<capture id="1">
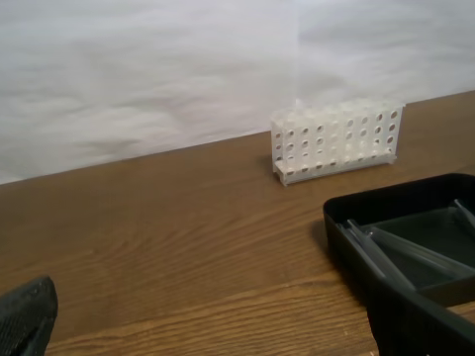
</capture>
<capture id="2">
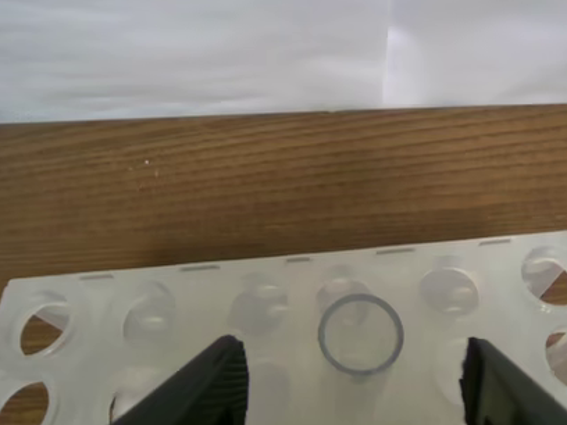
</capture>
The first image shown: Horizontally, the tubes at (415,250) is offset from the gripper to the right.
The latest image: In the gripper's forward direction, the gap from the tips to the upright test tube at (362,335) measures 2.9 centimetres.
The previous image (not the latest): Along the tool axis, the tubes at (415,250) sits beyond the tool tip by 20.3 centimetres.
